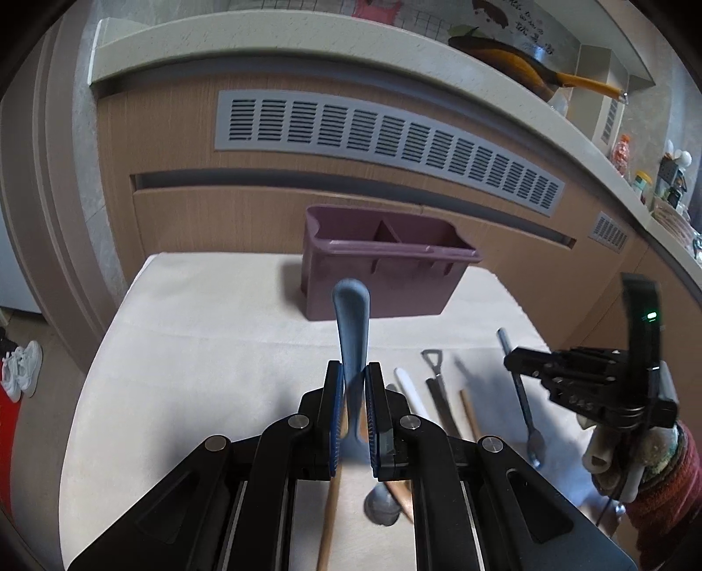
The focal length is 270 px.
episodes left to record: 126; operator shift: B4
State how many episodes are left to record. 126 episodes
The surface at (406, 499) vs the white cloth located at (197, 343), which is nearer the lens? The surface at (406, 499).
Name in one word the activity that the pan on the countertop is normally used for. Cooking
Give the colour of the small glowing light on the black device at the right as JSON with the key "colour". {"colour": "green"}
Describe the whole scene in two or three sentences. A black gripper holds a utensil upright over a covered table, where several other utensils lie in front of a divided container. Behind the table is a curved counter with wood-look panels and a long vent, and a pan and other kitchen items sit on top. At the right, a gloved hand is next to another black device.
